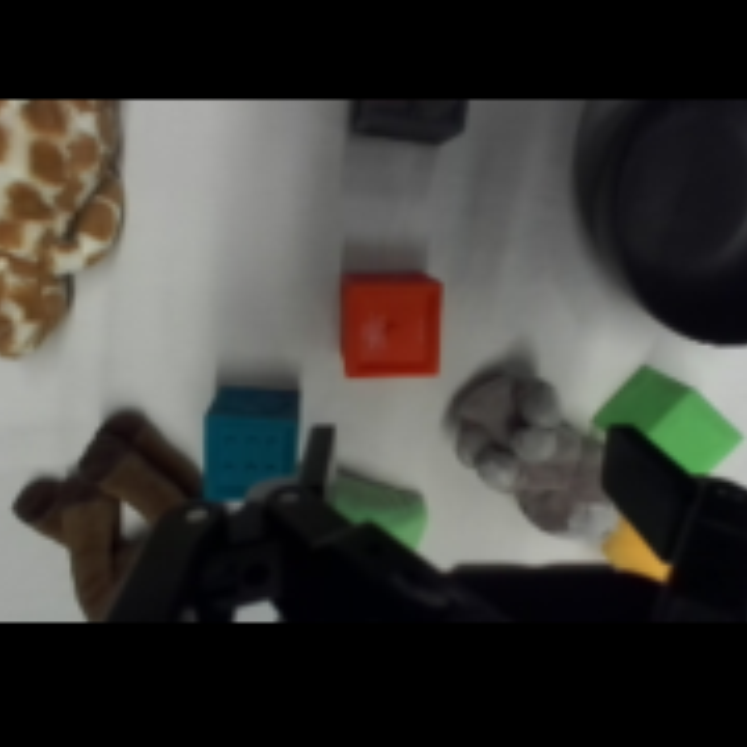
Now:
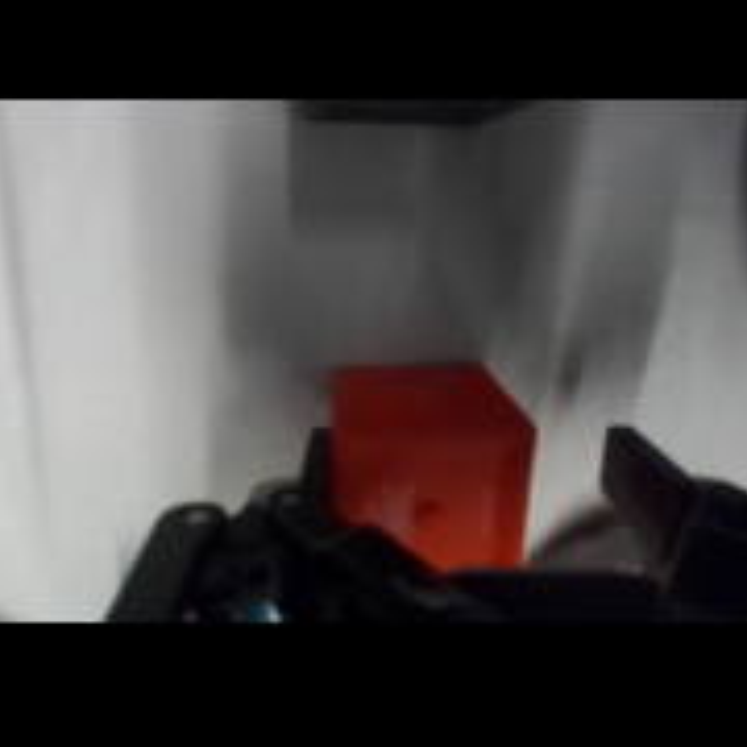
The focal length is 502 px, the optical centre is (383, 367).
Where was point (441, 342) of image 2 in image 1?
[415, 257]
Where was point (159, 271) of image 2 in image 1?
[273, 203]
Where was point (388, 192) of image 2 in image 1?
[394, 174]
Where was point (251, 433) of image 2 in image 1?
[307, 300]
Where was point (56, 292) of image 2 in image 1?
[217, 208]
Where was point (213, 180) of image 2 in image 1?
[308, 159]
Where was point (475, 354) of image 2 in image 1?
[432, 266]
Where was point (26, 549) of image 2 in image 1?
[168, 360]
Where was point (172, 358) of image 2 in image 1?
[271, 251]
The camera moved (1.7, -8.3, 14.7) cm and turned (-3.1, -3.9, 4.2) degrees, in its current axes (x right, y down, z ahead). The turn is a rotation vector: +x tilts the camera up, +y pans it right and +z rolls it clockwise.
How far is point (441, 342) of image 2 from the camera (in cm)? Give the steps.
In image 1: (415, 257)
Lens distortion: small
With the camera's turn undone = (415, 257) rotated by (3.1, 3.9, -4.2) degrees = (441, 224)
Shift in y = 224 - 342 = -118 px
Pixels from centre = 224 - 367 = -143 px
Depth = (focal length * move down - pixels from centre * move ahead) / shift = (502 * (-8.3) - (-143) * 14.7) / (-118) = (-4166.6 - (-2102.1)) / (-118) = -2064.5 / (-118) = 17.5 cm
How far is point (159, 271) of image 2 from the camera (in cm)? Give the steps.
In image 1: (273, 203)
Lens distortion: small
With the camera's turn undone = (273, 203) rotated by (3.1, 3.9, -4.2) degrees = (294, 182)
Shift in x = 294 - 159 = 135 px
Pixels from centre = 294 - 383 = -89 px
Depth = (focal length * move right - pixels from centre * move ahead) / shift = (502 * 1.7 - (-89) * 14.7) / 135 = (853.4 - (-1308.3)) / 135 = 2161.7 / 135 = 16.0 cm
